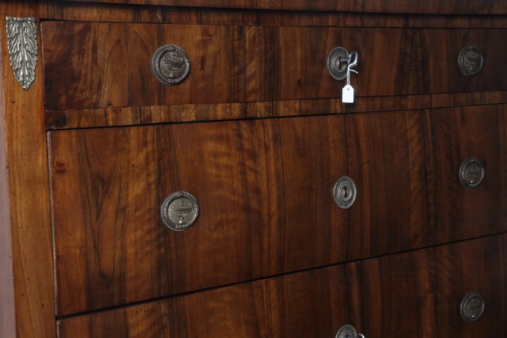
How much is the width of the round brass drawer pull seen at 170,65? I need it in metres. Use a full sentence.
The physical width of the round brass drawer pull seen at 170,65 comes out to 0.06 meters.

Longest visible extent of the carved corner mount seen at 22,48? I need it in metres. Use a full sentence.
The maximum extent of the carved corner mount seen at 22,48 is roughly 0.10 meters.

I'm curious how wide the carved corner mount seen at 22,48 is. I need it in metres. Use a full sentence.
A gripper closing on the carved corner mount seen at 22,48 needs an opening of about 0.04 meters.

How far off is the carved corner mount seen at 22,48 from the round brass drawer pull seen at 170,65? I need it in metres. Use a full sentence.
The distance of the round brass drawer pull seen at 170,65 from the carved corner mount seen at 22,48 is about 0.21 meters.

